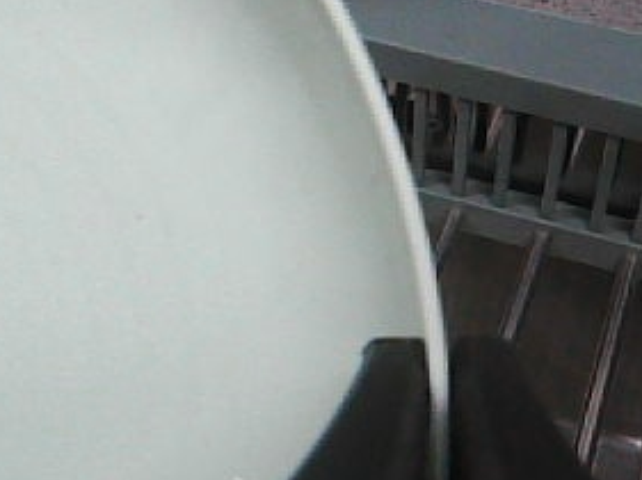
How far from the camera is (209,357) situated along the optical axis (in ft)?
0.468

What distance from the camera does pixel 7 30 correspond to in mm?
153

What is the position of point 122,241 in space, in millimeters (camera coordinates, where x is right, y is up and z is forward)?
(-25, 0, 147)

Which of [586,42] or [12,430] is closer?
[12,430]

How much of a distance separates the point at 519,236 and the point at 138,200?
12.13 inches

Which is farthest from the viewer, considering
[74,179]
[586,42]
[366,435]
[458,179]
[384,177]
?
[458,179]

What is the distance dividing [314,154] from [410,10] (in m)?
0.278

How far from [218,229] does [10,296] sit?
3.1cm

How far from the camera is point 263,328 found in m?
0.139

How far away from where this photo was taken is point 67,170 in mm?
150

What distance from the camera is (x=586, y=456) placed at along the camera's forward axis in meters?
0.366

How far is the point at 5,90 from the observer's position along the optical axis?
0.503ft

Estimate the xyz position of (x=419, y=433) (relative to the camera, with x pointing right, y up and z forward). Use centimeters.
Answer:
(0.8, -1.6, 9.7)

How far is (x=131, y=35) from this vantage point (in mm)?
145

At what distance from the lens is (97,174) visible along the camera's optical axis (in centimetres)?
14.8

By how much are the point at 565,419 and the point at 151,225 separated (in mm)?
296

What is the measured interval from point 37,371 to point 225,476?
0.029 metres

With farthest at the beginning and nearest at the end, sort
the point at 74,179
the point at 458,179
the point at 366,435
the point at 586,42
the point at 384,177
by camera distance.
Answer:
the point at 458,179, the point at 586,42, the point at 74,179, the point at 384,177, the point at 366,435

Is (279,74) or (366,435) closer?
(366,435)

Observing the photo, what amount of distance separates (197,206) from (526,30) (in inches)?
10.77

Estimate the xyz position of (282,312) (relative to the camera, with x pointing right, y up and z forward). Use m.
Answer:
(-0.005, -0.009, 0.138)

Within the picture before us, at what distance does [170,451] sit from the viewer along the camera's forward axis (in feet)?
0.475
